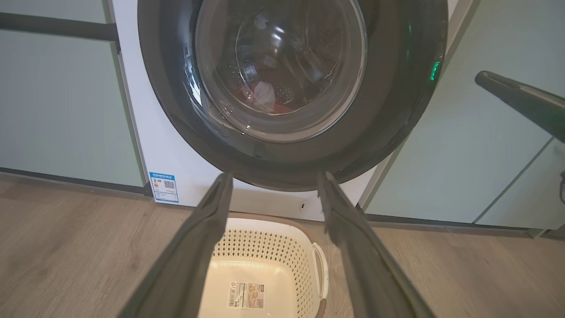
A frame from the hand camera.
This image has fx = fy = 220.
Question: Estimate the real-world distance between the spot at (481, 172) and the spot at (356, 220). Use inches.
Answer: 29.4 in

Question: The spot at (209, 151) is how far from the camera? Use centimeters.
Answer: 49.1 cm

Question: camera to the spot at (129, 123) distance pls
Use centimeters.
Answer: 50.5 cm

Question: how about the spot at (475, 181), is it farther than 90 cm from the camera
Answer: no

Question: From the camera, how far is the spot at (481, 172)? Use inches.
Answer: 23.2 in

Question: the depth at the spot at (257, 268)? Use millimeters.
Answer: 557 mm

